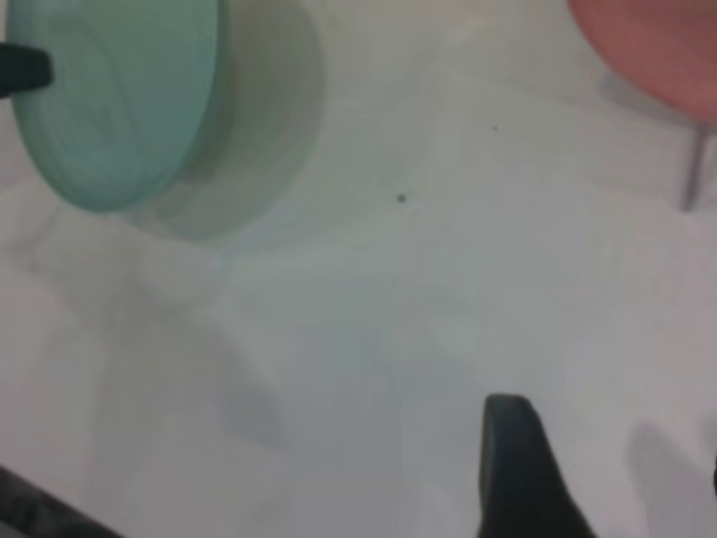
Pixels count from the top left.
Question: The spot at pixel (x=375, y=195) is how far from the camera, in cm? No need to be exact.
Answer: About 42 centimeters

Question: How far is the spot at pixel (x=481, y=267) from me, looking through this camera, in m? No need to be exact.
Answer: About 0.38 meters

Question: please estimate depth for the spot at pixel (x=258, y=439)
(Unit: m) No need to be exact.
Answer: About 0.41 meters

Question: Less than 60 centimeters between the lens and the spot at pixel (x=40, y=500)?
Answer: Yes

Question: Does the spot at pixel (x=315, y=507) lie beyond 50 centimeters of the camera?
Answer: No

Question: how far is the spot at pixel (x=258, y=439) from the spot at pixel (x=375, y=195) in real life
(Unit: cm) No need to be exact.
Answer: About 16 centimeters

